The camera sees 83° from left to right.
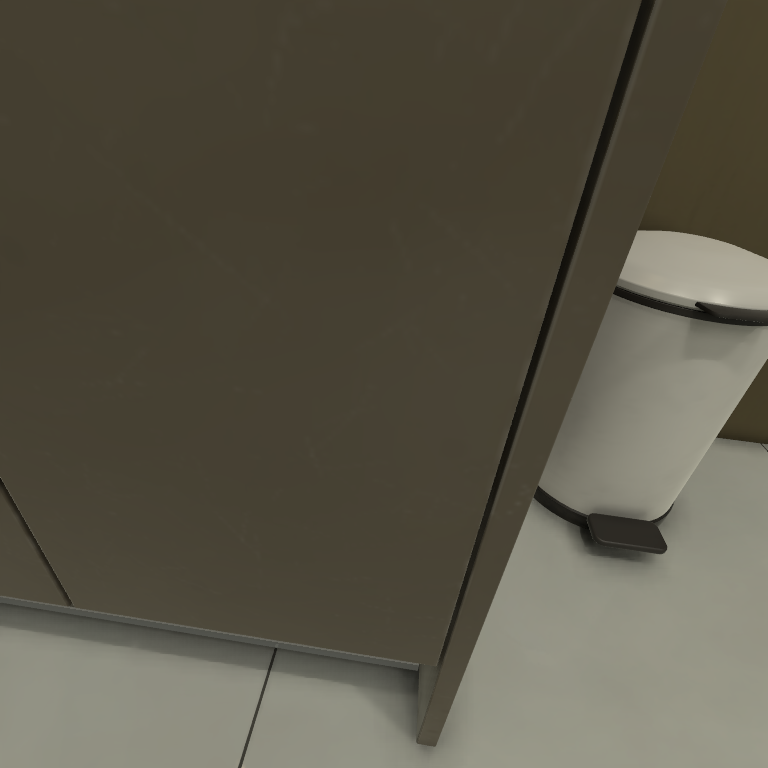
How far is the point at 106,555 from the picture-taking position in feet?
0.963

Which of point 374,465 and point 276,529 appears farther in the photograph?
point 276,529

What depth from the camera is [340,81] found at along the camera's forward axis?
0.439 ft

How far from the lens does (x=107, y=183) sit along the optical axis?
159 mm

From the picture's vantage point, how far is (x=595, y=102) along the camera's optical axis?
0.425 feet

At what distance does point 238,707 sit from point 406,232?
0.478m

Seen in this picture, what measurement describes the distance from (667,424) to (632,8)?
0.509 meters

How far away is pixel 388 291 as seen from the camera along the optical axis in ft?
0.554

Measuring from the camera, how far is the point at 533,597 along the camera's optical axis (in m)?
0.541

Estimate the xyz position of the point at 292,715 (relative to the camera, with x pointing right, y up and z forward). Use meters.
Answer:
(-0.088, -0.320, 0.420)

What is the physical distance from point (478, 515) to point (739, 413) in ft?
2.784

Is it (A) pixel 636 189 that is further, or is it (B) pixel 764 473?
(B) pixel 764 473

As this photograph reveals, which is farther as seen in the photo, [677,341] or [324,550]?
[677,341]

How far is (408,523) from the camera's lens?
24.1 centimetres

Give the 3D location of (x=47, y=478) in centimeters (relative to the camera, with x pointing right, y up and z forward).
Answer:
(-19.8, -5.6, 25.6)

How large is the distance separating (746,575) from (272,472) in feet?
2.279

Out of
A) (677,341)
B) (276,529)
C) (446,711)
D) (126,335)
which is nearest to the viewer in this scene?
(126,335)

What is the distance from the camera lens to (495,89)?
130 mm

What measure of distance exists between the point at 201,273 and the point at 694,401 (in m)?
0.543

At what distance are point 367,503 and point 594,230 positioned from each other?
6.58 inches

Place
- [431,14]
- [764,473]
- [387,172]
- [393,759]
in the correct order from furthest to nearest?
[764,473] > [393,759] > [387,172] > [431,14]

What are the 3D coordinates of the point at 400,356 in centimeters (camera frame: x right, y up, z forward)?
(0.7, 1.2, 18.4)

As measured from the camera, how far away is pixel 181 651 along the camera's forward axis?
459 millimetres
